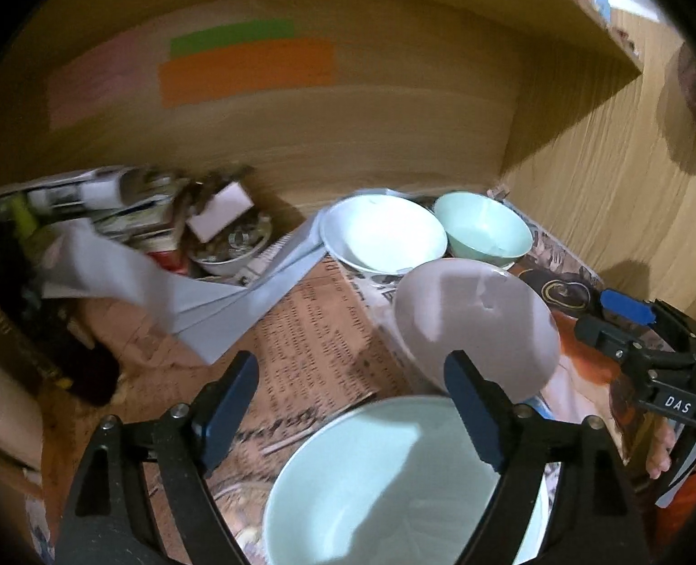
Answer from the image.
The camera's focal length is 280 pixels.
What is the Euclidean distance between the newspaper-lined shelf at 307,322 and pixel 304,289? 4.2 centimeters.
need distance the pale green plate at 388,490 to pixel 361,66 42.2 centimeters.
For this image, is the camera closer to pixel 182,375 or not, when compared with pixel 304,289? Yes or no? Yes.
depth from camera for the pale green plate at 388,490 15.9 centimeters.
